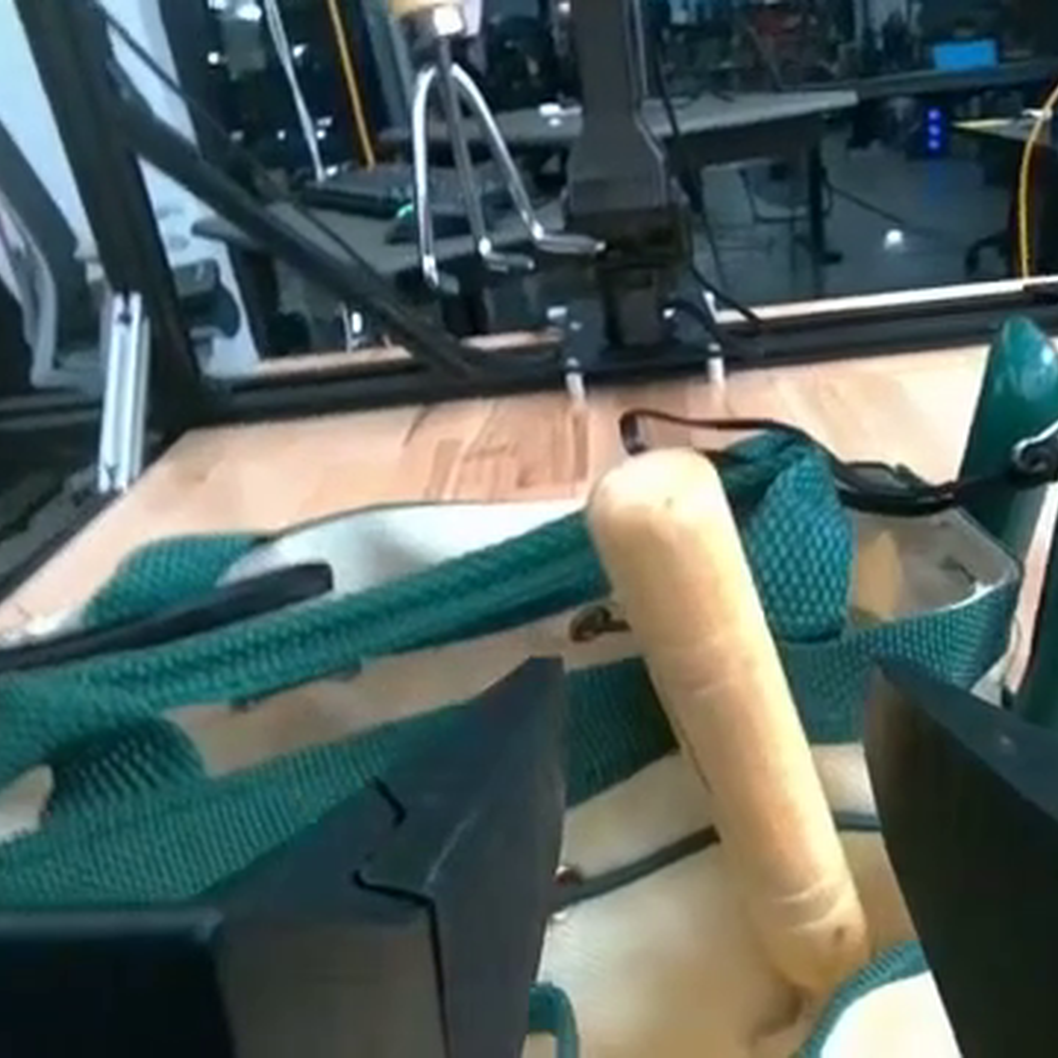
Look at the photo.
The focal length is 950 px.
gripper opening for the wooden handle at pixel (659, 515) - 1.5 centimeters
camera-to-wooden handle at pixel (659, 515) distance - 11.1 centimeters
